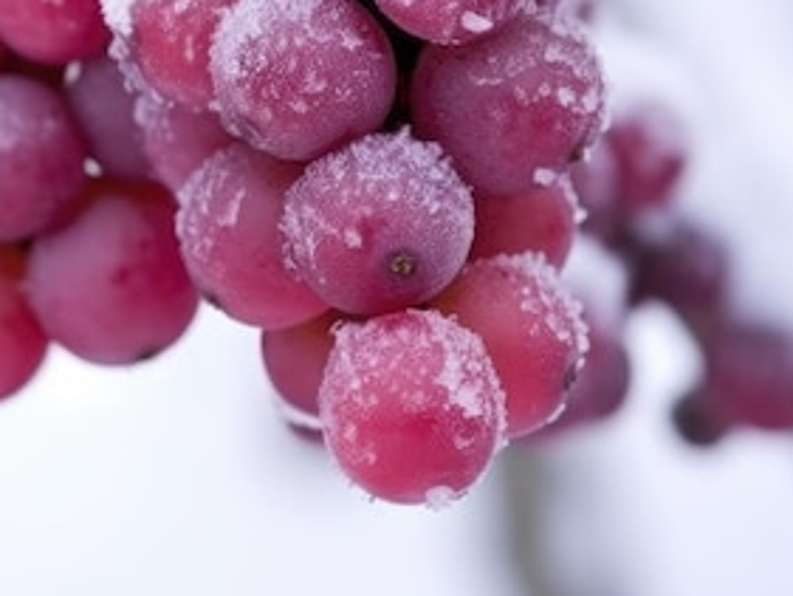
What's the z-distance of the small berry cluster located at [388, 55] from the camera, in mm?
around 234 millimeters
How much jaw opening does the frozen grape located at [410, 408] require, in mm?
around 15 millimeters
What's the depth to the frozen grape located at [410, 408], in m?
around 0.224 meters
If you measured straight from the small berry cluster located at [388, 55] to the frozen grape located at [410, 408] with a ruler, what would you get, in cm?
around 2.8 centimeters
